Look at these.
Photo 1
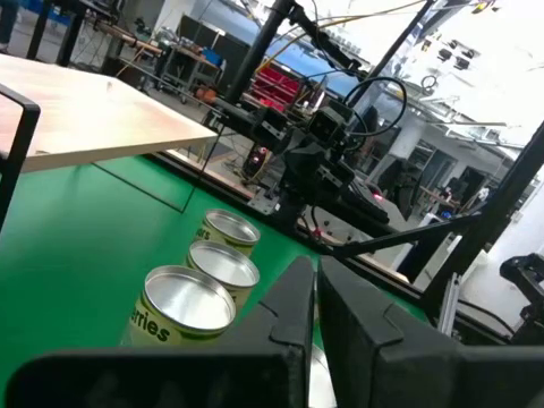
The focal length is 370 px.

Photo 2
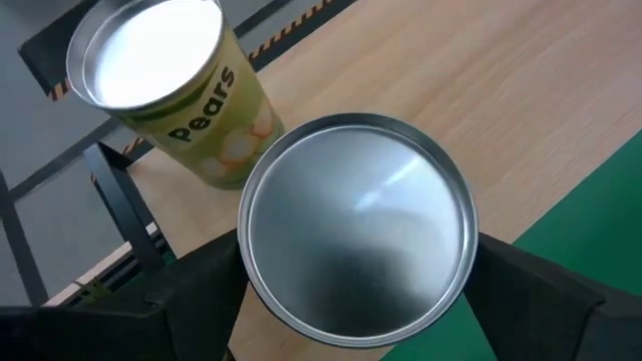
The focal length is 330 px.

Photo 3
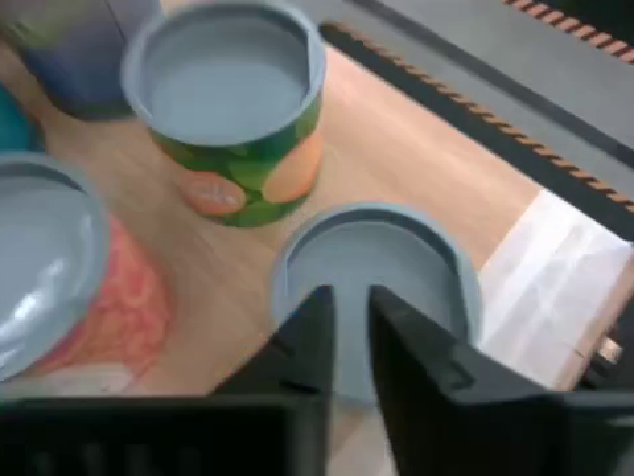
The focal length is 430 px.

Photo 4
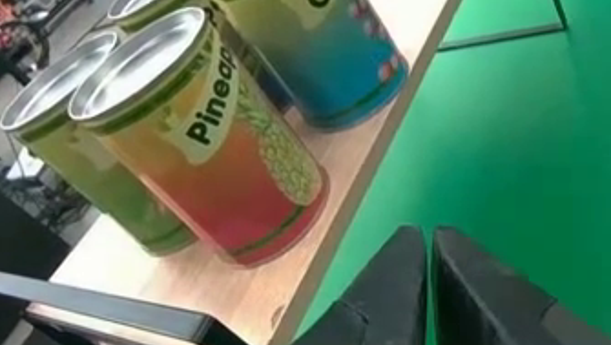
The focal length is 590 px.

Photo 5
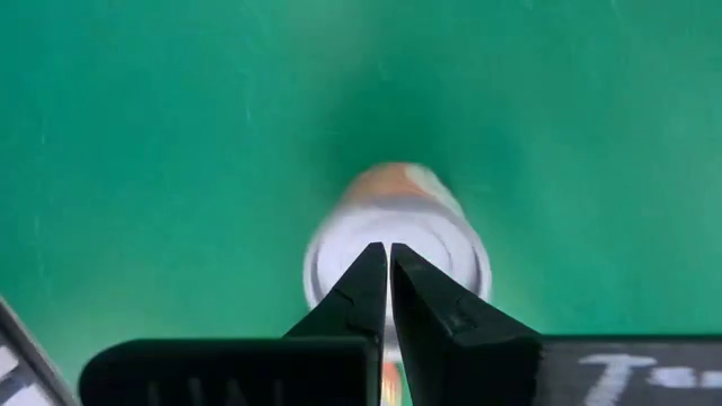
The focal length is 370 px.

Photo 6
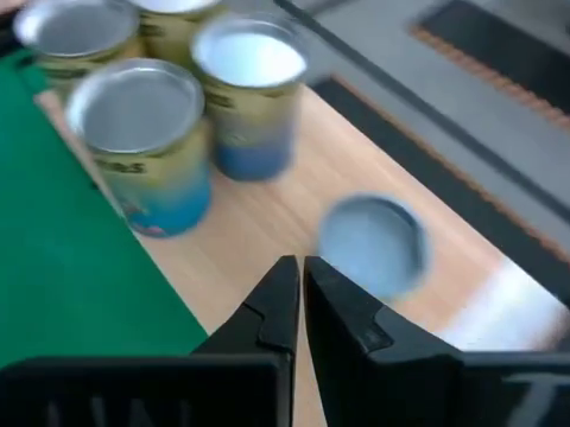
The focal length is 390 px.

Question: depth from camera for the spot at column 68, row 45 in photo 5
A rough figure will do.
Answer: About 209 mm

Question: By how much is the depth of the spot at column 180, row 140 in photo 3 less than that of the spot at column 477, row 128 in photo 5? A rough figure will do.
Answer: 57 mm

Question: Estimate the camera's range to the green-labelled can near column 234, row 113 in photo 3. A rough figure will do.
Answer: About 142 mm

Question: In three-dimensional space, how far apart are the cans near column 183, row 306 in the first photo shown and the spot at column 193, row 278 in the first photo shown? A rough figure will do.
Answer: About 30 mm

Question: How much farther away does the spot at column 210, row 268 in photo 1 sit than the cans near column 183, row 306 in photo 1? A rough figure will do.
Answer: About 55 mm

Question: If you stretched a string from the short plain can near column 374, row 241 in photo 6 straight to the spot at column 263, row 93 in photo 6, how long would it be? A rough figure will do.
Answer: About 130 mm

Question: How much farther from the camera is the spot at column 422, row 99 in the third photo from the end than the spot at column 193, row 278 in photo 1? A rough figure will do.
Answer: 294 mm

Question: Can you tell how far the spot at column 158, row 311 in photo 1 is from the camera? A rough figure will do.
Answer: About 225 mm

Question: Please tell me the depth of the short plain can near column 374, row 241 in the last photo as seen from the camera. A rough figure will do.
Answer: About 278 mm

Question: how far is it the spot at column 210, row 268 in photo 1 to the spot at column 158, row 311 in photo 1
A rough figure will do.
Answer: About 72 mm

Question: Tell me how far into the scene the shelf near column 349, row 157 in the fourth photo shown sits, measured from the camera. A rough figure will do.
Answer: About 295 mm

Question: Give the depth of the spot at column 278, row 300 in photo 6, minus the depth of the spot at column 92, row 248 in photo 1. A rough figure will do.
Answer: -348 mm

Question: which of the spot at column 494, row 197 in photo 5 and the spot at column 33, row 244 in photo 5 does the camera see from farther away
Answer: The spot at column 33, row 244 in photo 5

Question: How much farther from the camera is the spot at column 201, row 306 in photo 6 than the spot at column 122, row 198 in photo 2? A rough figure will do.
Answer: 84 mm

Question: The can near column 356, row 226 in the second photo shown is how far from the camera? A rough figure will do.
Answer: About 90 mm

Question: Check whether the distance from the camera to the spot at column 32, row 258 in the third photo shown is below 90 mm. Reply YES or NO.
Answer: NO

